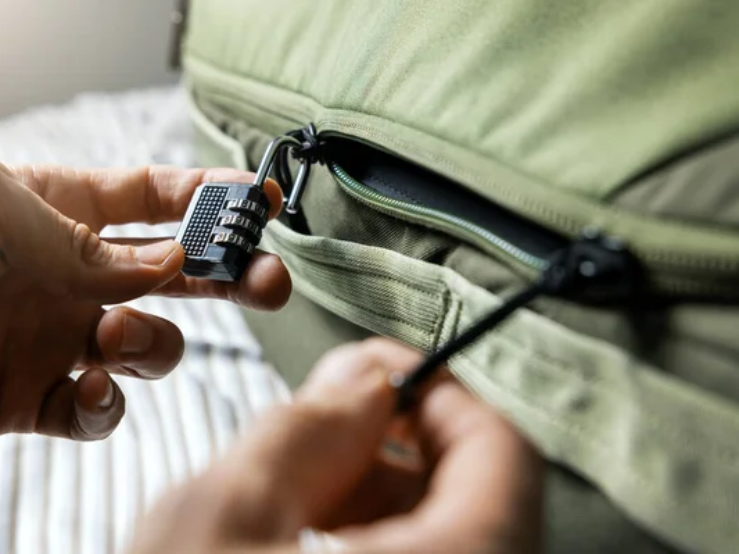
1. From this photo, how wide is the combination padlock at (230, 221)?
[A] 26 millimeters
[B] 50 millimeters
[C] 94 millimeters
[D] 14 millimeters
A
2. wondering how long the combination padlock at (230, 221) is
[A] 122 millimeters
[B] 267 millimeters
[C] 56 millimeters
C
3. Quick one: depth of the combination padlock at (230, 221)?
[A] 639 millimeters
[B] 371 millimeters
B
